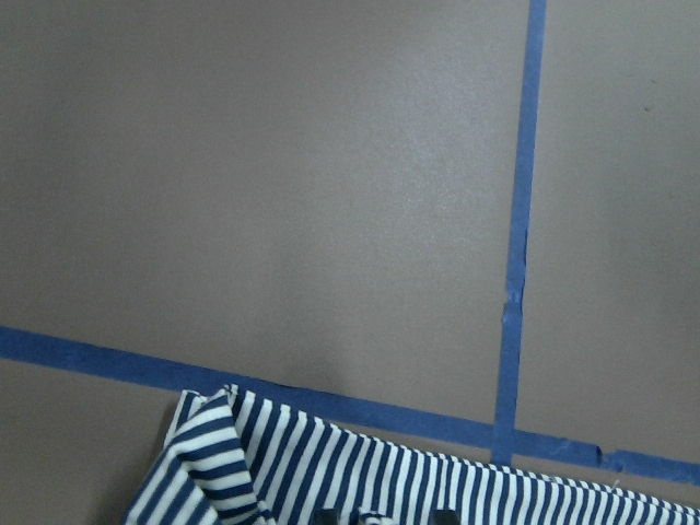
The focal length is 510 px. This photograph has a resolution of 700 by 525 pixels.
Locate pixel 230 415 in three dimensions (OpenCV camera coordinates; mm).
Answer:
(-40, 49, 167)

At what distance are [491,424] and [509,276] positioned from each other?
6.6 cm

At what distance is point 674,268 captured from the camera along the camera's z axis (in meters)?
0.261

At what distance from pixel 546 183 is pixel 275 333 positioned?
0.151m

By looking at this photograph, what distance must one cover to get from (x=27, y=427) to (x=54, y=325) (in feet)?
0.109

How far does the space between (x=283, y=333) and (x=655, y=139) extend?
22.9 cm

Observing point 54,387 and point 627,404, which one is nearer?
point 54,387

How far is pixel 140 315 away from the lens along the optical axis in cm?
18.0

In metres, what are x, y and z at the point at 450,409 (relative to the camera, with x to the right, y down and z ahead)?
(0.041, 0.059, 0.208)

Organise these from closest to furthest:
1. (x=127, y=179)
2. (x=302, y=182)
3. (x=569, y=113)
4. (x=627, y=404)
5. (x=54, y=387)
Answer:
1. (x=54, y=387)
2. (x=127, y=179)
3. (x=302, y=182)
4. (x=627, y=404)
5. (x=569, y=113)

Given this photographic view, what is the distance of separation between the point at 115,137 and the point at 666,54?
30.1cm

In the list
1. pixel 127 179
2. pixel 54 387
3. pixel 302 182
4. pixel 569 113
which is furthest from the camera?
pixel 569 113

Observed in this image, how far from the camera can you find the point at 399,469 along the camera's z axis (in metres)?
0.191

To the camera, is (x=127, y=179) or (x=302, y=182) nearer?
(x=127, y=179)

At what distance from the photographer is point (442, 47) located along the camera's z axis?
247 mm

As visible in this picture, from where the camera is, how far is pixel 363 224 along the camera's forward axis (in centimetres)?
21.4

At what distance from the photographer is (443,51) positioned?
247 millimetres

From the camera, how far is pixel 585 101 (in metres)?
0.267

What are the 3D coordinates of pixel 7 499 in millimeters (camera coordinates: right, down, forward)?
(-107, 73, 157)

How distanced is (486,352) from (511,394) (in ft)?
0.068

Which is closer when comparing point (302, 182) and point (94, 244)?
point (94, 244)

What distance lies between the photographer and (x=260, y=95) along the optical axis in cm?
21.3

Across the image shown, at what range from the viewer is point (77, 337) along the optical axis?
173 mm
